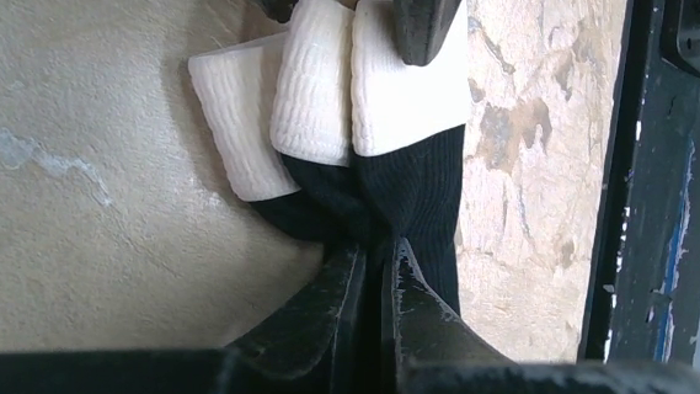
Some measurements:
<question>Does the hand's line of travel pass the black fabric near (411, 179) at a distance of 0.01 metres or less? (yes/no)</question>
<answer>no</answer>
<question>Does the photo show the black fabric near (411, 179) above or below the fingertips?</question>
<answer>above</answer>
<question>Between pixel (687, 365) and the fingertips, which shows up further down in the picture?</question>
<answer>pixel (687, 365)</answer>
